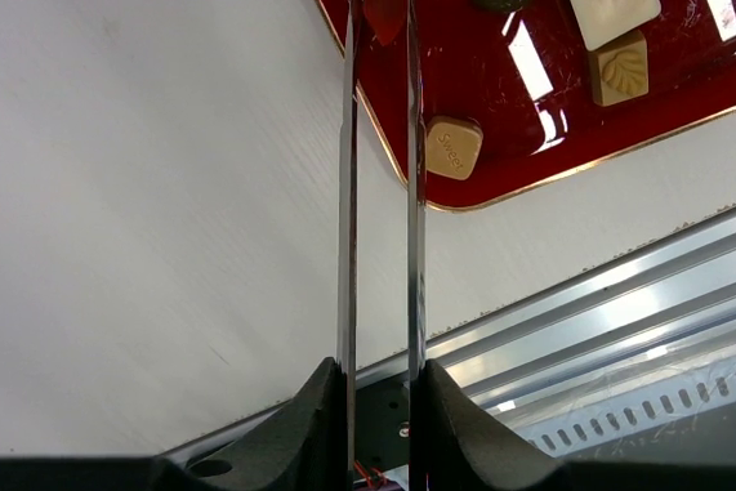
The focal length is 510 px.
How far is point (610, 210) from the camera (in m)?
0.248
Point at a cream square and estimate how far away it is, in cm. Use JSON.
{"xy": [606, 18], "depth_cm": 18.4}
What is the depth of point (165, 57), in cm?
22.5
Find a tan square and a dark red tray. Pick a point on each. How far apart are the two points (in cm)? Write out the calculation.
Tan square: pixel (455, 141), depth: about 22.3 cm
Dark red tray: pixel (552, 137), depth: about 22.7 cm
Gap in the image plane: about 4.4 cm
Depth gap = 22.7 - 22.3 = 0.4 cm
Total distance = sqrt(gap in the image plane^2 + depth gap^2) = sqrt(4.4^2 + 0.4^2) = 4.4 cm
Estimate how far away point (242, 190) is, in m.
0.259
